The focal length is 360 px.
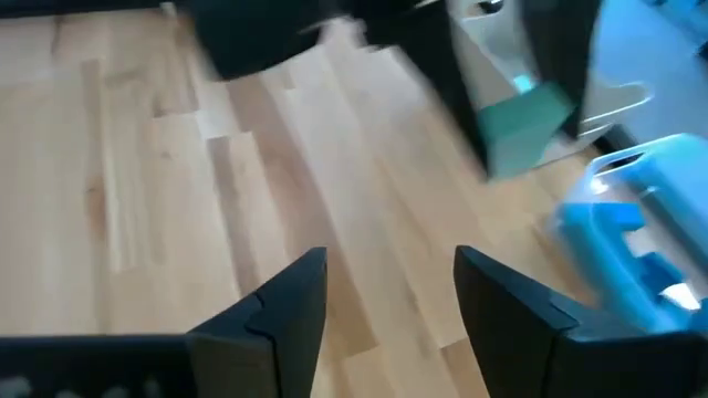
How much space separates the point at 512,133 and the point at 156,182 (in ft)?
0.972

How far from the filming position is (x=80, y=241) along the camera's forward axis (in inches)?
11.15

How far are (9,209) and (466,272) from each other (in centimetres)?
36.9

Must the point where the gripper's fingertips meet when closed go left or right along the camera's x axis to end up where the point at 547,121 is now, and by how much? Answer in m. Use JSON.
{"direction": "right", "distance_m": 0.077}

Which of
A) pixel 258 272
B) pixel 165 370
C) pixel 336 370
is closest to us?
pixel 165 370

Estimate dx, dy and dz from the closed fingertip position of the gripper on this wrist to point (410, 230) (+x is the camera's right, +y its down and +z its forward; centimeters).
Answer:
(3.6, 0.9, 21.9)

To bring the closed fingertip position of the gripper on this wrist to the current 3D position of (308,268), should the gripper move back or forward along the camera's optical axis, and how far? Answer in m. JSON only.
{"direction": "back", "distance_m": 0.021}

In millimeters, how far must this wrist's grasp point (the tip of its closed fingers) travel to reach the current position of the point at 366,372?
188

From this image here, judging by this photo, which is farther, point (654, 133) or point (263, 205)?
point (654, 133)

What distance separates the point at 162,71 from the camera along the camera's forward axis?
387 millimetres

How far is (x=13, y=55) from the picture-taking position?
1.219 feet

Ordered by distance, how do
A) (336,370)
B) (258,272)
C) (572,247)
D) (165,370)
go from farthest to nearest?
(572,247)
(258,272)
(336,370)
(165,370)

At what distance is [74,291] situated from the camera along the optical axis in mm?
264

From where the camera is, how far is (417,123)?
15.65 inches

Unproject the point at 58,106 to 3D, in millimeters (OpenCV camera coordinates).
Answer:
(-295, -91, 347)

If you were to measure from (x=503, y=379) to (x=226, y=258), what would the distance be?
257 mm

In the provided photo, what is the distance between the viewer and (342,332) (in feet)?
0.902

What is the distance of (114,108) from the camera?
35.4 cm

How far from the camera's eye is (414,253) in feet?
1.039

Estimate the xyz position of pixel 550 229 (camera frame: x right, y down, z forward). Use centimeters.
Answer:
(18.6, 2.9, 34.9)

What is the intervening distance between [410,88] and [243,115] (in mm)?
194

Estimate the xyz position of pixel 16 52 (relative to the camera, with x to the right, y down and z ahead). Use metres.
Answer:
(-0.362, -0.155, 0.374)

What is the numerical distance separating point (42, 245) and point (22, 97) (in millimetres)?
173

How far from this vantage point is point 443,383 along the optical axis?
0.872ft

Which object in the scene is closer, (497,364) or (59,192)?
(497,364)

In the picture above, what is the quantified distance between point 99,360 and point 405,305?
0.273 m

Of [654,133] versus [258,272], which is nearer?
[258,272]
